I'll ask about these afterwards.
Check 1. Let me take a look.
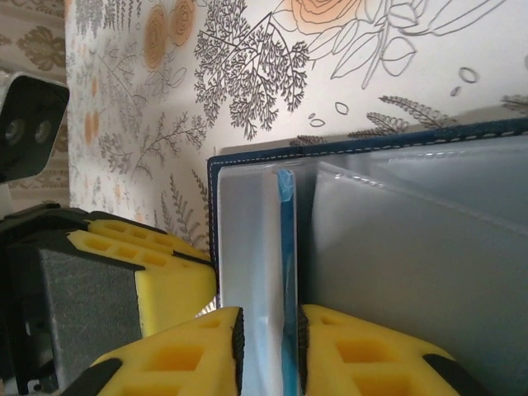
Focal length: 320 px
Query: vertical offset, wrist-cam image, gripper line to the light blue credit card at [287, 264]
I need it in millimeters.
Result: Up 10 millimetres
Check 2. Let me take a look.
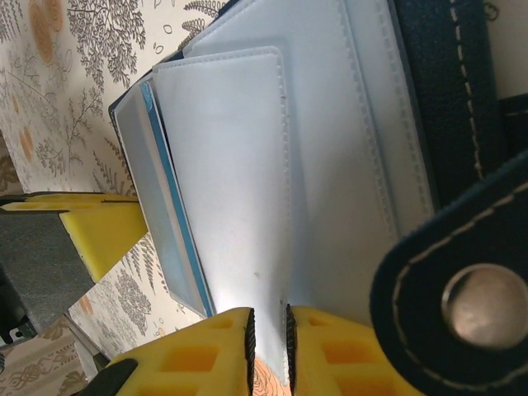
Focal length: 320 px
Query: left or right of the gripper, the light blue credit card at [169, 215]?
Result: Left
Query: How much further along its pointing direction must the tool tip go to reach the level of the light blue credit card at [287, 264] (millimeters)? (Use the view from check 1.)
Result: 13 millimetres
